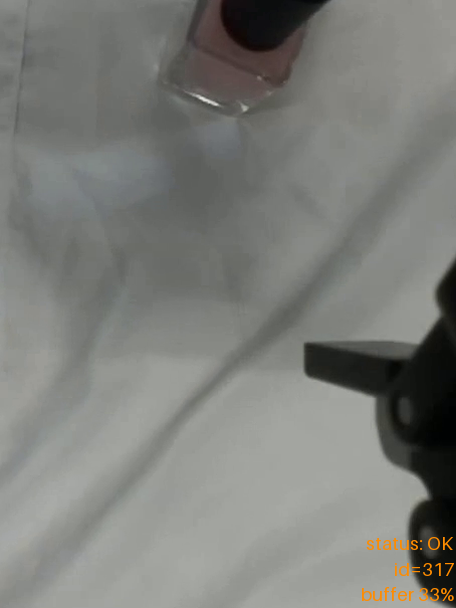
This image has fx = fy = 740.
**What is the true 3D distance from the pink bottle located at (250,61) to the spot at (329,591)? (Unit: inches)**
6.4 inches or so.

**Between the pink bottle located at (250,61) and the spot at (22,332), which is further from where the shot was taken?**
The spot at (22,332) is further.

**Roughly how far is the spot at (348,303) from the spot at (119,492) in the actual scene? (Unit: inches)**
I'd say 3.5 inches.

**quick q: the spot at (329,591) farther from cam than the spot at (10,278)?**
Yes.

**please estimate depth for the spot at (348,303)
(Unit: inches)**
About 9.1 inches.

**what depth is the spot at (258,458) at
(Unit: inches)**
Somewhere near 9.0 inches.

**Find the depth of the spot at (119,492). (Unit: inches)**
Depth: 8.6 inches.

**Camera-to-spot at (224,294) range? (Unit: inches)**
8.7 inches or so.

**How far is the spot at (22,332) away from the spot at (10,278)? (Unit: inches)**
Best guess: 0.6 inches.

